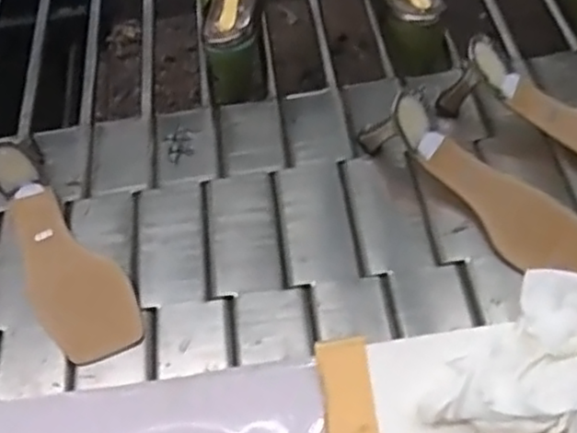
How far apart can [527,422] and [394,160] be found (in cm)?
30.8

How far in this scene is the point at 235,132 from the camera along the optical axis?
2.195ft

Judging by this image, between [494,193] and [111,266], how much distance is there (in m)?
0.329

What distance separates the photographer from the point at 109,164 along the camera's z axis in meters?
0.650

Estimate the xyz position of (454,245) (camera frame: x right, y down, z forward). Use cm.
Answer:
(14.0, 2.5, 57.7)

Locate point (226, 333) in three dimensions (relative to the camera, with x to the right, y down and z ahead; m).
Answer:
(-0.049, 0.093, 0.539)

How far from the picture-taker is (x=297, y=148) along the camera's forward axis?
648 millimetres

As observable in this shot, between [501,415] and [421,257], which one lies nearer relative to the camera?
[501,415]

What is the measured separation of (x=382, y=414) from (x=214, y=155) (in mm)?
313

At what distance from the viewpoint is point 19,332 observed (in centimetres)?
55.3

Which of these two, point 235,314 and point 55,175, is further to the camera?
point 55,175

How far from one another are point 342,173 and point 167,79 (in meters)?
0.451

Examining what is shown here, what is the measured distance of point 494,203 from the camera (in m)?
0.568

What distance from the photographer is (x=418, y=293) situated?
62.8cm

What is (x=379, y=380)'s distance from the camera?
1.455ft

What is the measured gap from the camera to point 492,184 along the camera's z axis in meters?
0.566

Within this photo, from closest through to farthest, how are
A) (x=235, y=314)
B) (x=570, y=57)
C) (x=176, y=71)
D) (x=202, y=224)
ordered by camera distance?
(x=235, y=314) < (x=202, y=224) < (x=570, y=57) < (x=176, y=71)

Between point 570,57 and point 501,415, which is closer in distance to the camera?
point 501,415

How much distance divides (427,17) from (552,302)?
332 mm

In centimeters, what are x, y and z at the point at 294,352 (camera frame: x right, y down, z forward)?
(0.5, 10.5, 52.5)

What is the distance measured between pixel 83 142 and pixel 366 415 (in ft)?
1.338

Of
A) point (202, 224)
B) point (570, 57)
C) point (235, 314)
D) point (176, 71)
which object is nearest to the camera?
point (235, 314)

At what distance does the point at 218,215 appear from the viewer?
1.983 ft
